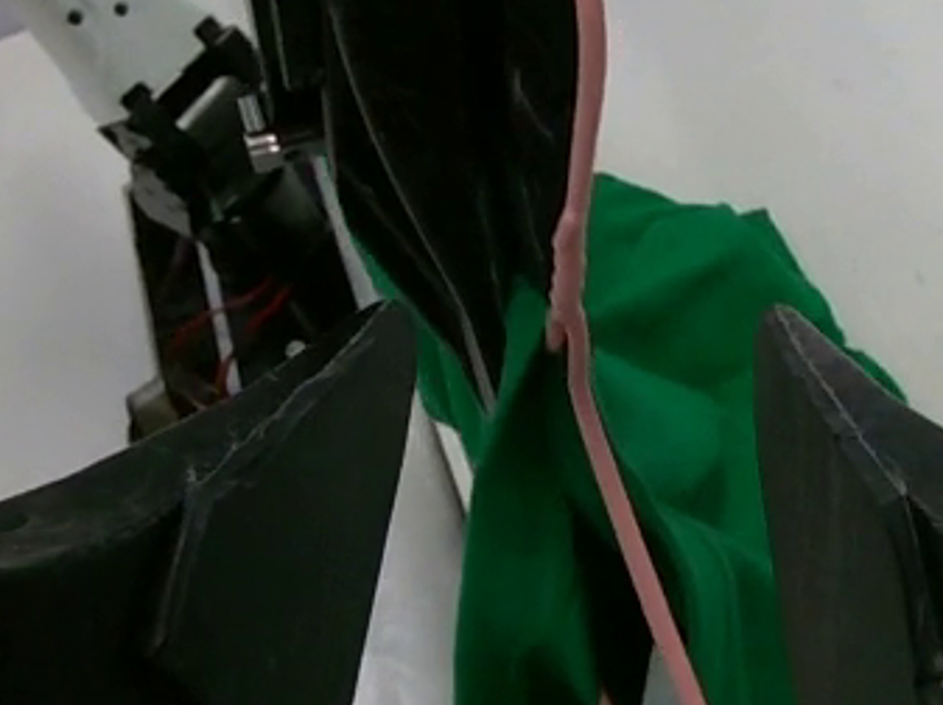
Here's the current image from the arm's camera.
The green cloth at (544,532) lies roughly 9.0 cm from the fingertips.
